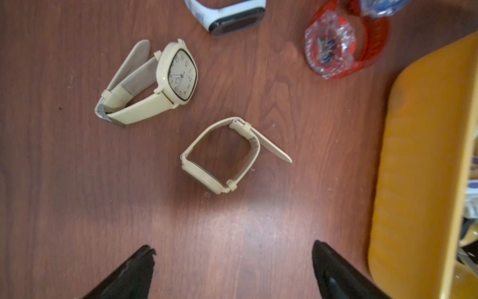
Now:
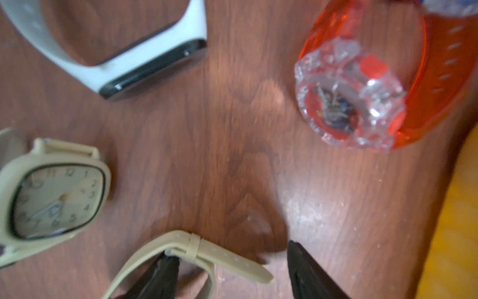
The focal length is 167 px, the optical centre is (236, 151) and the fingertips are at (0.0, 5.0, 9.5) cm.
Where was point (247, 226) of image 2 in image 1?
[272, 130]
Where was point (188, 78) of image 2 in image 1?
[248, 33]
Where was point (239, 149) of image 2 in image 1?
[271, 78]
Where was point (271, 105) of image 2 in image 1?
[290, 55]
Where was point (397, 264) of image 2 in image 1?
[363, 171]
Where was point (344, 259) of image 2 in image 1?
[330, 164]
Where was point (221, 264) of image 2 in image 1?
[263, 140]
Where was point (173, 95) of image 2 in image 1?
[238, 41]
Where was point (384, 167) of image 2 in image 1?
[351, 102]
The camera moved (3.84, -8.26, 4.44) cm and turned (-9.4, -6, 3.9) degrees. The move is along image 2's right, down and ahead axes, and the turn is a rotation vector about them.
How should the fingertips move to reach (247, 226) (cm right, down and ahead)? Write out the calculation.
In image 1: (272, 130)
Lens distortion: small
With the camera's turn undone = (272, 130) rotated by (9.4, 6, -3.9) degrees = (290, 97)
Disparity in y = 97 − 226 = -129 px
Pixels from centre = 97 − 151 = -54 px
Depth = (focal length × move down − pixels from centre × move ahead) ÷ disparity = (167 × (-8.26) − (-54) × 4.44) ÷ (-129) = (-1379.42 − (-239.76)) ÷ (-129) = -1139.66 ÷ (-129) = 8.8 cm
Right of the camera ≈ 0.6 cm
Down from the camera ≈ 3.7 cm
Offset = (right, down, depth) − fingertips = (0.6, 3.7, 8.8) − (0.0, 5.0, 9.5) = (0.6, -1.3, -0.7) cm
Would closing now pinch that exact spot? maybe
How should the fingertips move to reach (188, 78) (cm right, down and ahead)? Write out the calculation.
In image 1: (248, 33)
Lens distortion: small, but non-square pixels can throw off triangulation
Estimated depth ≈ 7.6 cm
Right of the camera ≈ -2.2 cm
Down from the camera ≈ -3.1 cm
Offset = (right, down, depth) − fingertips = (-2.2, -3.1, 7.6) − (0.0, 5.0, 9.5) = (-2.2, -8.1, -1.9) cm
Would closing now pinch that exact spot? no
